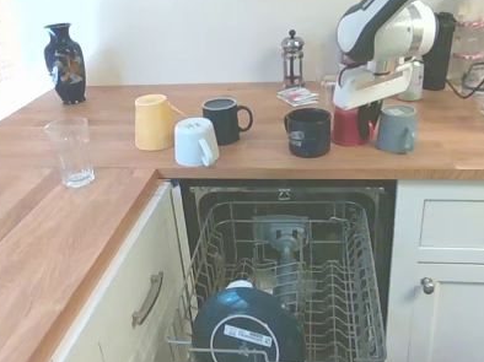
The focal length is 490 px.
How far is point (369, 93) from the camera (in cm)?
101.8
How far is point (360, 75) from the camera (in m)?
0.98
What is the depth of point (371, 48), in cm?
84.1
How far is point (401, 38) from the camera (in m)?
0.85
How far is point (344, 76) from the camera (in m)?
0.98
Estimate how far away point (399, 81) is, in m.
1.06
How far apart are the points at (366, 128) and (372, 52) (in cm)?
26.5
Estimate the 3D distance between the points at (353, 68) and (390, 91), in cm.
12.8
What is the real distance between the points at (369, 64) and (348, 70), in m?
0.05
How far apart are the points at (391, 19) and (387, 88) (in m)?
0.29
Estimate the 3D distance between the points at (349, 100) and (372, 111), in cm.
9.7
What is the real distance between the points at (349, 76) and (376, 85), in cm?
8.2
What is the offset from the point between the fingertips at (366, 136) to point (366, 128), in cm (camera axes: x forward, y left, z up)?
-2.9, 0.8, 1.9
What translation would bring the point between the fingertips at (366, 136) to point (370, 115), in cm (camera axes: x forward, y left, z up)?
-4.2, 0.3, 4.5
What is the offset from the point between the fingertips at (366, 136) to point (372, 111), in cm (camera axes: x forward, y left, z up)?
-4.5, -0.1, 5.6
